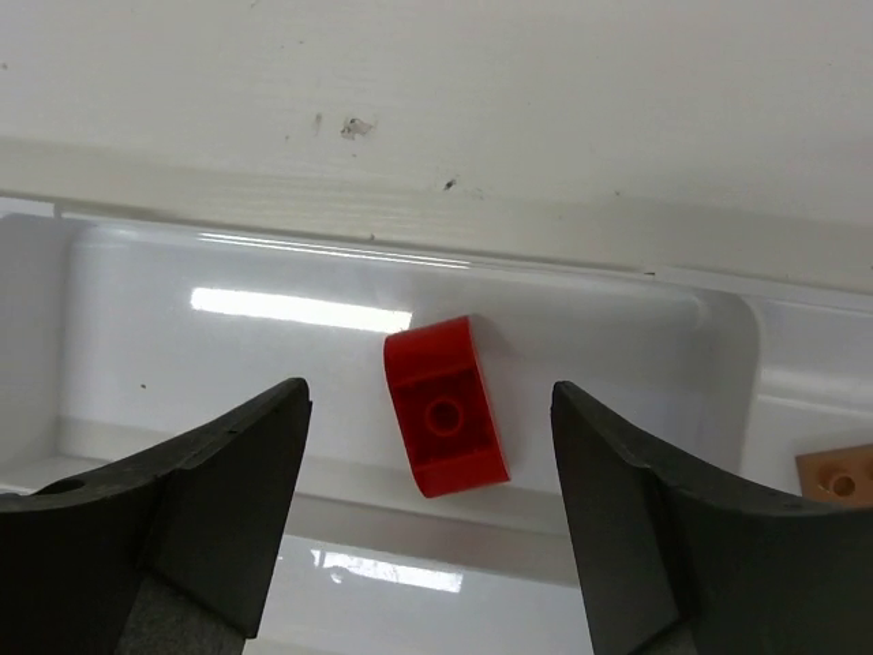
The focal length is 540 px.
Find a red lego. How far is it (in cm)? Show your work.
Position in the image: (431, 362)
Edge pixels: (422, 328), (463, 488)
Apparent size = sqrt((463 - 422)^2 + (488 - 328)^2) = 165 px
Real size ≈ 5.7 cm
Depth = focal length * real size / apparent size = 540 * 5.7 / 165 = 18.7 cm
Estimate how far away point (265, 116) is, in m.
0.204
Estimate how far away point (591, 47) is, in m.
0.189
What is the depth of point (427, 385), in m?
0.183
